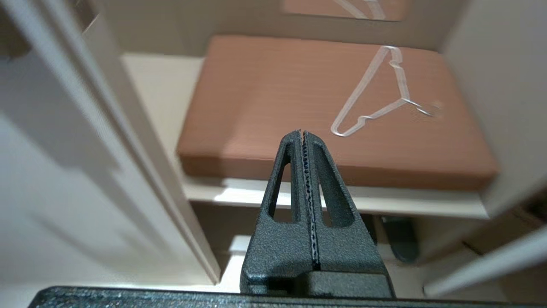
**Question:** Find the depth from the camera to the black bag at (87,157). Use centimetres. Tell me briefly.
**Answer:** I don't see any black bag in this image.

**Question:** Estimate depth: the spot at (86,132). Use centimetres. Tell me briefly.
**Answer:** The spot at (86,132) sits about 28.3cm away.

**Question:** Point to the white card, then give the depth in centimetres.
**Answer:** There isn't a white card in this view.

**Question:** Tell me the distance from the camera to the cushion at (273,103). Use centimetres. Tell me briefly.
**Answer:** The depth is 65.7cm.

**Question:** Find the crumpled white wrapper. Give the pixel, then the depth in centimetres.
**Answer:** I don't see the crumpled white wrapper anywhere in the frame.

